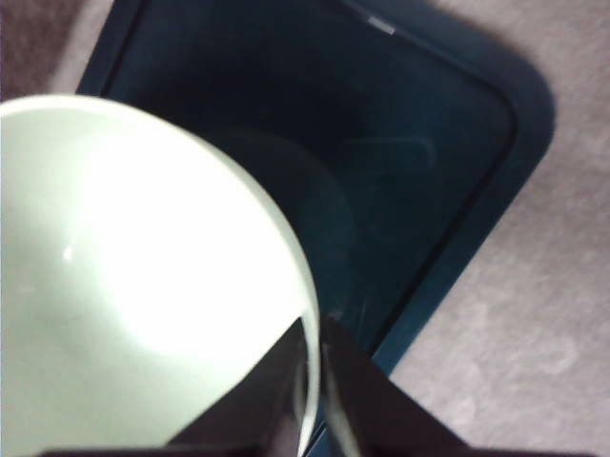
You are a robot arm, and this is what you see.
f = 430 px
Is the camera more than 4.2 in away from the point at (169, 316)?
Answer: Yes.
From the viewpoint of this shot, is the point at (465, 362) under 3 in away?
Answer: No.
How far away does the point at (302, 313) sit from the point where this was shot?
Answer: Around 4.2 in.
Estimate the camera's range to the point at (546, 396).
Answer: Around 6.4 in.
Report the depth value at the point at (371, 73).
Answer: Around 6.0 in.
camera to the point at (368, 109) distance pls
Answer: Around 6.0 in.
How far off is the point at (47, 229) from whoever took this picture?
Answer: Around 5.8 in.
